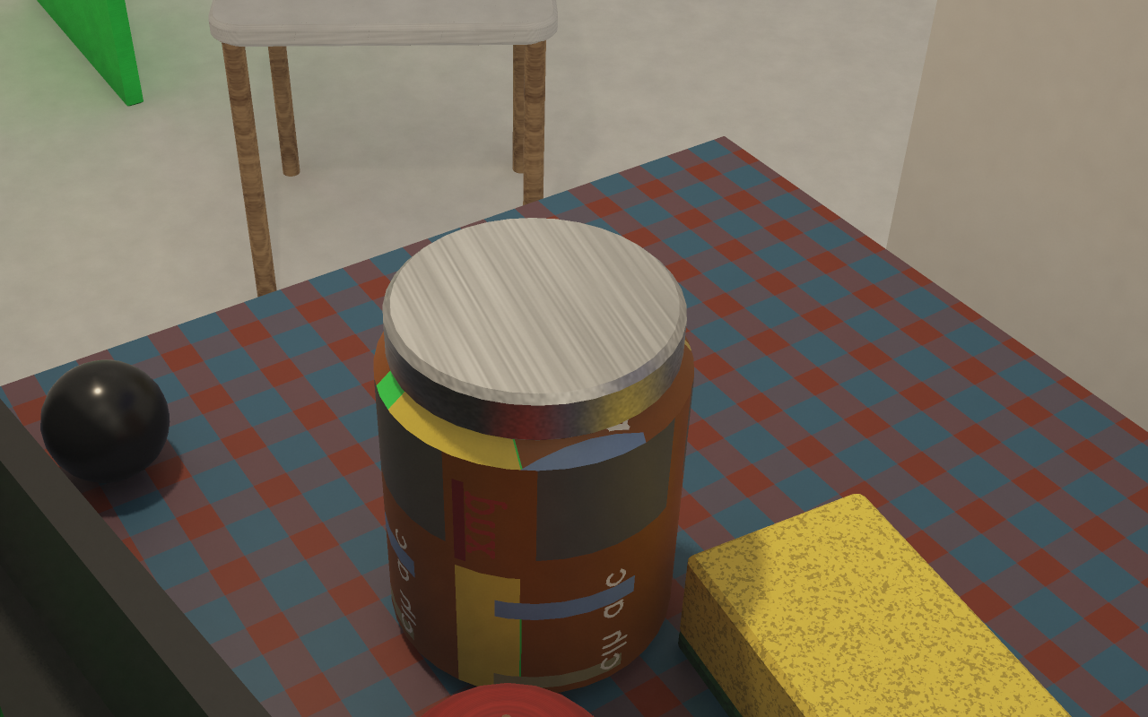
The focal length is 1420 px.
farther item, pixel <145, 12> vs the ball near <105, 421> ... pixel <145, 12>
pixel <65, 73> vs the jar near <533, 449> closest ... jar near <533, 449>
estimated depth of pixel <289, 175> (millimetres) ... 2332
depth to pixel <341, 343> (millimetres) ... 525
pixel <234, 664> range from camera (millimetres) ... 410
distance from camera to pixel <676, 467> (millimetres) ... 375
